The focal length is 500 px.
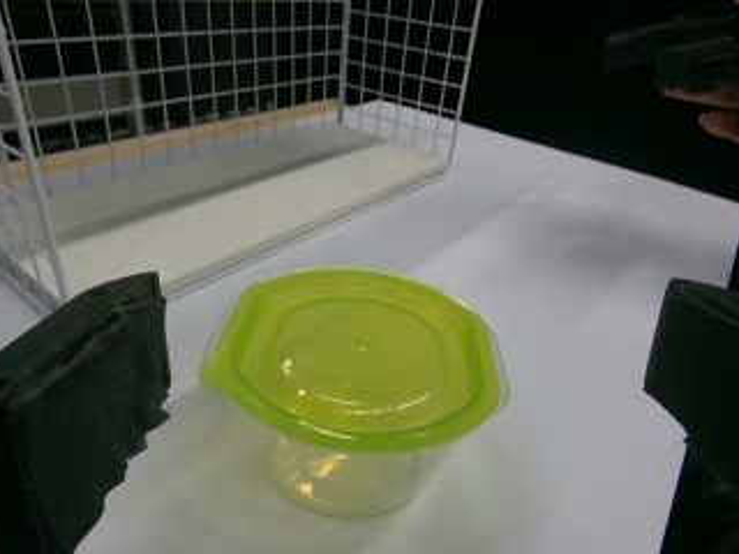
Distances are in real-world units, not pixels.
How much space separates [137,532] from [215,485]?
0.104 ft

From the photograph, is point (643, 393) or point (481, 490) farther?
point (643, 393)

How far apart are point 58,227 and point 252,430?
0.21 metres

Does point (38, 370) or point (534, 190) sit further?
point (534, 190)

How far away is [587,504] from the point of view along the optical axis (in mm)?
213

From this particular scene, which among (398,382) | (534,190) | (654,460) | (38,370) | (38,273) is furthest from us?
(534,190)

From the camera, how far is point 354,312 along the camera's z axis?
21.3cm

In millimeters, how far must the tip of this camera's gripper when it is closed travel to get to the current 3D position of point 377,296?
108

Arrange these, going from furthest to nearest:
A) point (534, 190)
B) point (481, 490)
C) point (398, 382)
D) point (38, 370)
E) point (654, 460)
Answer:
point (534, 190) → point (654, 460) → point (481, 490) → point (398, 382) → point (38, 370)

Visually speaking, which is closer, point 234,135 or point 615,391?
point 615,391

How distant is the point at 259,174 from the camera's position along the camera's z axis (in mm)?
440

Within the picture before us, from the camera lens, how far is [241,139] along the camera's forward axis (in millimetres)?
533

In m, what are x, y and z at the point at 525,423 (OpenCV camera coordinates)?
(0.077, 0.072, 0.248)

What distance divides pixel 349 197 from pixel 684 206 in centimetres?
36.6

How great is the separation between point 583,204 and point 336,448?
0.44m

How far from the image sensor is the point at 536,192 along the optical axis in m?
0.52

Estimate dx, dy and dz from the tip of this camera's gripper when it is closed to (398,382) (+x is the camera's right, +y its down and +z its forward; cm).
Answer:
(0.3, 3.0, 6.7)

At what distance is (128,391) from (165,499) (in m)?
0.14

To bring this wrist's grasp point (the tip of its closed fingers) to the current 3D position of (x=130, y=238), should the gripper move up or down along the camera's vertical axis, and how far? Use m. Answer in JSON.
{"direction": "up", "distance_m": 0.033}

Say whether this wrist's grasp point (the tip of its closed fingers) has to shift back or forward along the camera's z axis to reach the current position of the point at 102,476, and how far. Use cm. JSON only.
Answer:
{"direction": "back", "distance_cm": 4.1}

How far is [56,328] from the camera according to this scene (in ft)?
0.24

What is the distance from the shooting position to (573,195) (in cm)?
52.7

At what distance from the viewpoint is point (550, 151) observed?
2.151 feet

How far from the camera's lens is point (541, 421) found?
0.822ft

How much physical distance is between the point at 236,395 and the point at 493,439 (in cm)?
13.5

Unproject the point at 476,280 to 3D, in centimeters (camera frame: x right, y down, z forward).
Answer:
(7.6, 0.3, 36.0)

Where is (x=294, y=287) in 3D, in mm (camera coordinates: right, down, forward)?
(-33, 5, 218)
